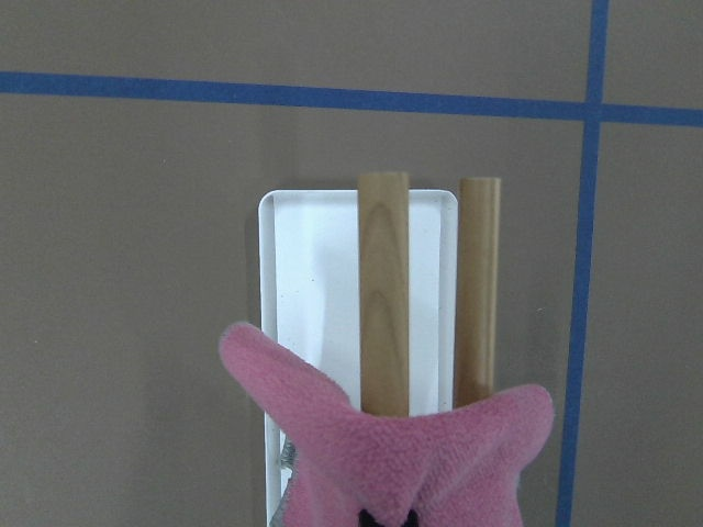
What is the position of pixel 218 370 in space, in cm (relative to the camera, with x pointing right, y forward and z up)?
(-7.2, 27.4, -5.6)

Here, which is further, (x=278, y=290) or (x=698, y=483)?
(x=698, y=483)

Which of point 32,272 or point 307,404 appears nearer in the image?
point 307,404

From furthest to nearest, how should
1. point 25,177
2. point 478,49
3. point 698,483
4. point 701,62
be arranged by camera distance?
point 698,483
point 701,62
point 478,49
point 25,177

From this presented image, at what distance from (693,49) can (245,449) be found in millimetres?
343

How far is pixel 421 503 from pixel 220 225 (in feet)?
0.606

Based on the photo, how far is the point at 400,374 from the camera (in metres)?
0.147

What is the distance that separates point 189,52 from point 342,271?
13.5 cm

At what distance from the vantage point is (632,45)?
289 millimetres

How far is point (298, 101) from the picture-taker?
0.264 meters

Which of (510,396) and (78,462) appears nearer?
(510,396)

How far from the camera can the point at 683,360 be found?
1.045 feet

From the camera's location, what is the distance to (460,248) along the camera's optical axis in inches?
7.20

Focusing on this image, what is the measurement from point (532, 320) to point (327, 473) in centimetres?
19.6

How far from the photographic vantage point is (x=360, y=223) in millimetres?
143

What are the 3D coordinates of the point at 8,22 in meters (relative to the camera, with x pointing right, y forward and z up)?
(-0.163, 0.239, 0.116)

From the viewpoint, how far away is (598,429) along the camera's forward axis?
1.032ft

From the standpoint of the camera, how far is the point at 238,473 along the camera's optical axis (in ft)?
0.926

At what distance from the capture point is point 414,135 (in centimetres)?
27.6

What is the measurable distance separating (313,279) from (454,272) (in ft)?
0.258

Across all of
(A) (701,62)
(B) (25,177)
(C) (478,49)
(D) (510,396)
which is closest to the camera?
(D) (510,396)

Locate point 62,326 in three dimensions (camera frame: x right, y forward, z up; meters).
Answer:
(-0.147, 0.259, -0.031)

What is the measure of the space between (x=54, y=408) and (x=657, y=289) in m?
0.348
